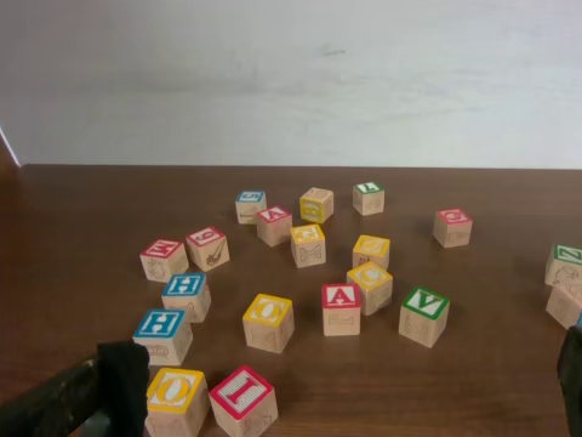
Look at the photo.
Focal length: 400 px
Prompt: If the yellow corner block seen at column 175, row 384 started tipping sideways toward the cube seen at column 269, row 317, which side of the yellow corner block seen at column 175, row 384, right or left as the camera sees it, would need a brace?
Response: Right

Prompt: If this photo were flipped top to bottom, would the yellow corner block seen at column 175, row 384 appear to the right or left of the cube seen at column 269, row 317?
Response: Left

